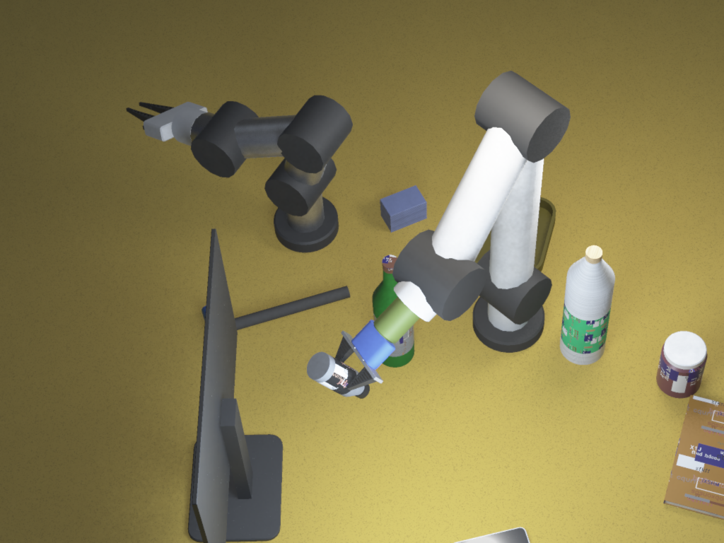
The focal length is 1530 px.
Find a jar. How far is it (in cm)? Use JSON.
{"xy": [681, 364], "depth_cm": 283.0}
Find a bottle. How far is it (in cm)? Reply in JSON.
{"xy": [334, 375], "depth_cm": 258.3}
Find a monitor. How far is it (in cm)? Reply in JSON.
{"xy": [228, 438], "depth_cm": 264.6}
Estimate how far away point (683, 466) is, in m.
2.822
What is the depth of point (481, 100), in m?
2.528
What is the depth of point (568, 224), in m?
3.178
